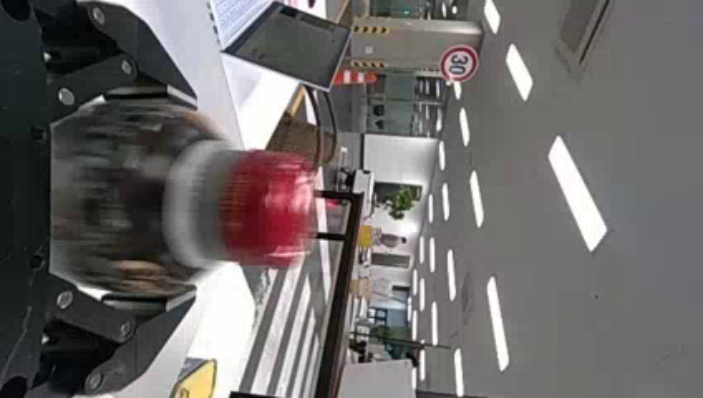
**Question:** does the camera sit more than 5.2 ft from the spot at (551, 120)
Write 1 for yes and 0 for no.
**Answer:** 1

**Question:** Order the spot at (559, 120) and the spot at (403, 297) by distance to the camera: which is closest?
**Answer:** spot at (559, 120)

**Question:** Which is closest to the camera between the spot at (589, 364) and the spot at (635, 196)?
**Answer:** spot at (635, 196)

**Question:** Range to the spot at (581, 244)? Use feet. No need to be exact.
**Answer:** 10

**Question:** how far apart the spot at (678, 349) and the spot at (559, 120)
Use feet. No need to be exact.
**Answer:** 8

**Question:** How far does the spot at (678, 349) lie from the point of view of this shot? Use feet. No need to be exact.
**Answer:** 7

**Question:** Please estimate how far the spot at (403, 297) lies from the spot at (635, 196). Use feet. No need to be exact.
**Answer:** 27

